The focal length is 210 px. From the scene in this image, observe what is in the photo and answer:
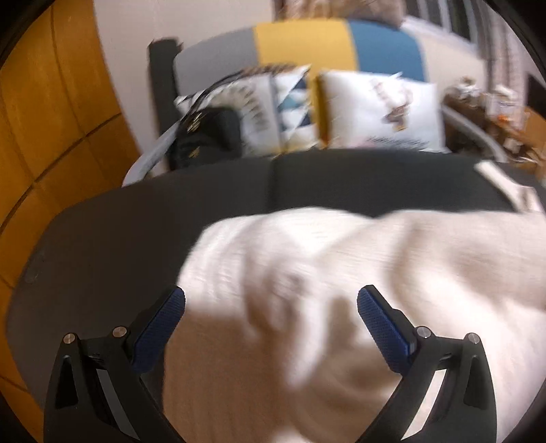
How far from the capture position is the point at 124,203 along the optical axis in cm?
37.7

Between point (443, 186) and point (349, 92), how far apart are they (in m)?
0.534

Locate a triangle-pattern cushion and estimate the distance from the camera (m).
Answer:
[273,109], 0.633 m

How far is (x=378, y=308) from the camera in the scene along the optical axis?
86 millimetres

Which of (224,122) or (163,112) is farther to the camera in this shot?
(163,112)

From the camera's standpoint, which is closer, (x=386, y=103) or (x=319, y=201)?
(x=319, y=201)

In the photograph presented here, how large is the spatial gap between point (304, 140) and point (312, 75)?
0.287 metres

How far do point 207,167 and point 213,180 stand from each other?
0.053 meters

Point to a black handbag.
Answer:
[205, 136]

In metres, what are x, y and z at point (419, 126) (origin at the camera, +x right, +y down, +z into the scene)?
(0.574, -0.381, 0.586)

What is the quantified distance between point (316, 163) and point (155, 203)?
0.290 metres

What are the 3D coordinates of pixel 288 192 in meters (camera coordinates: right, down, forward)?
(0.026, -0.047, 0.283)

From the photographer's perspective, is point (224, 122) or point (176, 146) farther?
point (176, 146)

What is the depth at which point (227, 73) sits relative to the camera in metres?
0.671

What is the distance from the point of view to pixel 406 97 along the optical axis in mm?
548

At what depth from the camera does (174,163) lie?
29.55 inches

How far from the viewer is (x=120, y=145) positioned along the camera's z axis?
0.976 metres

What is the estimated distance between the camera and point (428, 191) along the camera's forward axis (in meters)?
0.237

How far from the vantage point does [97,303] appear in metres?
0.216
